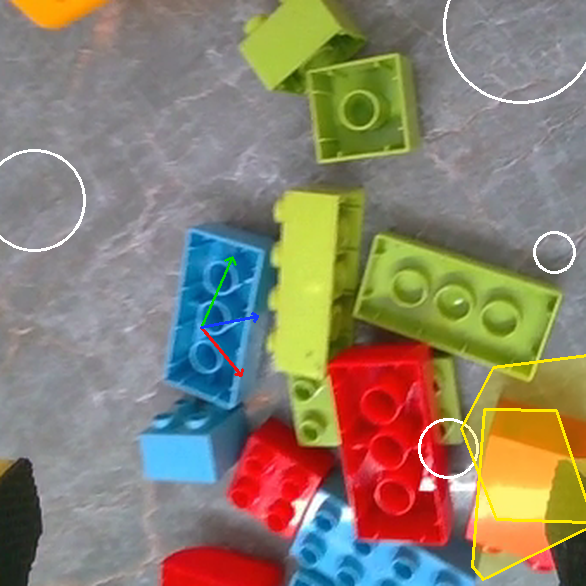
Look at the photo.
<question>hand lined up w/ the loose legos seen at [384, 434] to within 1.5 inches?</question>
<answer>no</answer>
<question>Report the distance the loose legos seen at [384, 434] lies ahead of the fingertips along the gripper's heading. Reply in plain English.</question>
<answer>4.1 inches or so.</answer>
